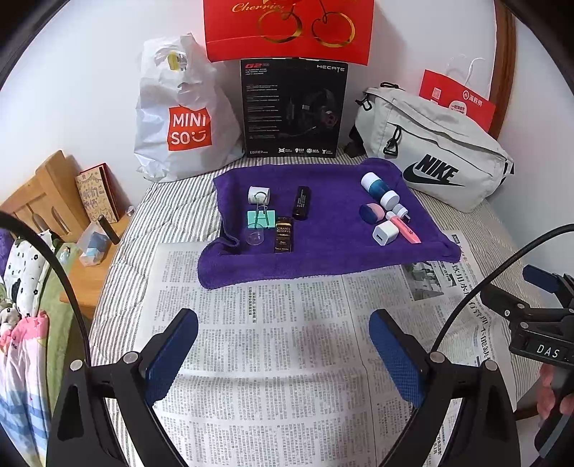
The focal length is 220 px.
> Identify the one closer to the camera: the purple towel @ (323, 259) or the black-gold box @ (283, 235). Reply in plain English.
In the depth comparison of the purple towel @ (323, 259) and the black-gold box @ (283, 235), the closer one is the purple towel.
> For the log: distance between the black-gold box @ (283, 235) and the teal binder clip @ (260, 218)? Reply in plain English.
The teal binder clip @ (260, 218) lies at a distance from the black-gold box @ (283, 235) of about 1.8 inches.
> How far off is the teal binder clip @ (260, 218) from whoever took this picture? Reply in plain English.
From the viewpoint of this photo, the teal binder clip @ (260, 218) is 12.8 inches away.
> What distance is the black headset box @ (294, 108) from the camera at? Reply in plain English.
The black headset box @ (294, 108) appears at a camera distance of 15.1 inches.
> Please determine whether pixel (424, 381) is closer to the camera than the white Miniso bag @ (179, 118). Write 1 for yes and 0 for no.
1
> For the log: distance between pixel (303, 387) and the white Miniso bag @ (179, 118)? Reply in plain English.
The real-world distance between pixel (303, 387) and the white Miniso bag @ (179, 118) is approximately 17.5 inches.
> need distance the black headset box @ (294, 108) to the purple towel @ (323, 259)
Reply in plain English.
The estimated distance from the purple towel @ (323, 259) to the black headset box @ (294, 108) is 12.8 inches.
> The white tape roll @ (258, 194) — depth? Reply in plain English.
The camera's distance to the white tape roll @ (258, 194) comes out to 13.5 inches.
